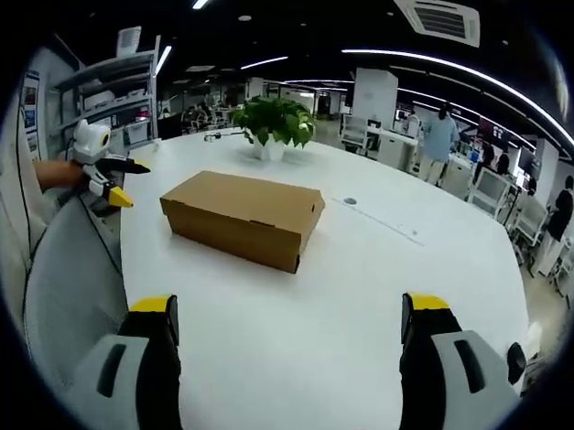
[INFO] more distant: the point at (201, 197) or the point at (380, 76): The point at (380, 76).
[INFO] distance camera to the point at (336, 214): 49 centimeters.
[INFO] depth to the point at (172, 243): 35 centimeters.
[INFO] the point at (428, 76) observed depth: 301 centimeters.
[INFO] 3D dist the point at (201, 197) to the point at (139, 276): 20 centimeters.
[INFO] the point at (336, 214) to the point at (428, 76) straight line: 571 centimeters.
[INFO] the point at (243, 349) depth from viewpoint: 20 centimeters.
